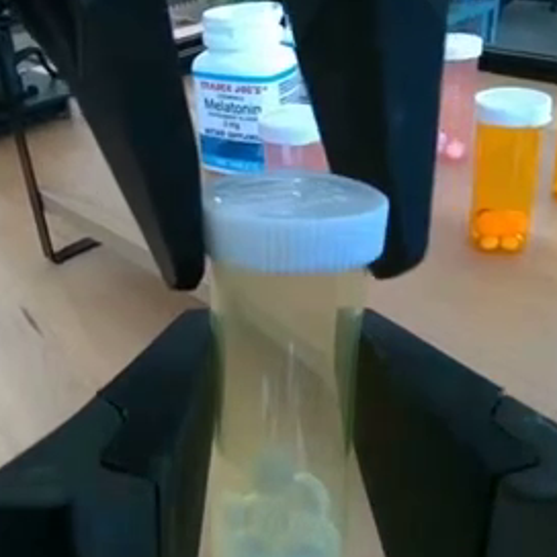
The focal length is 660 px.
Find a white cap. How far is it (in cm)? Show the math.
Pixel: (293, 220)
Edge pixels: (205, 222), (386, 222)
Apparent size = 386 - 205 = 181 px
Actual size ≈ 2.3 cm
Depth = focal length · actual size / apparent size = 660 · 2.3 / 181 = 8.4 cm
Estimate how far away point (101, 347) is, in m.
0.307
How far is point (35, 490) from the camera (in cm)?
3.3
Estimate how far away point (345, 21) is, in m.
0.103
